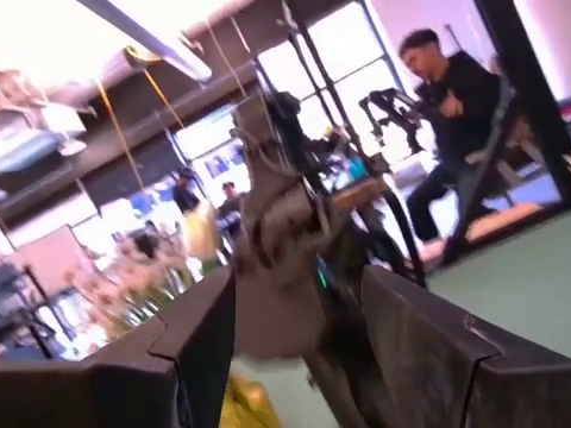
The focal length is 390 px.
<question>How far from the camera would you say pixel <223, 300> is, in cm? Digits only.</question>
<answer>8.4</answer>
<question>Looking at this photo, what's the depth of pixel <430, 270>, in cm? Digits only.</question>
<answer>68.5</answer>
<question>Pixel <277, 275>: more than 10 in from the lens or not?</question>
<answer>No</answer>
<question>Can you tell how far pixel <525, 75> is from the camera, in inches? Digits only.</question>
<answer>23.4</answer>
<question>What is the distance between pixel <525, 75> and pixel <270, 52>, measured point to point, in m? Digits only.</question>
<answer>3.650</answer>
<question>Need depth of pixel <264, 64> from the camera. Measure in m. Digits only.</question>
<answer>3.882</answer>
